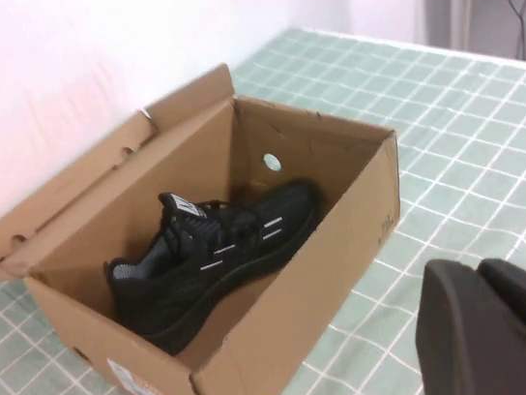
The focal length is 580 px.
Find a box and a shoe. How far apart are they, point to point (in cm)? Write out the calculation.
Box: pixel (323, 268), depth ~ 52.2 cm
Shoe: pixel (218, 248), depth ~ 57.5 cm
Offset across the image ~ 9.7 cm
Depth offset = 57.5 - 52.2 = 5.3 cm
Total distance = sqrt(offset across the image**2 + depth offset**2) = sqrt(9.7**2 + 5.3**2) = 11.1 cm
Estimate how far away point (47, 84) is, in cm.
76.6
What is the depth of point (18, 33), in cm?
71.2
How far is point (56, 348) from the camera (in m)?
0.62
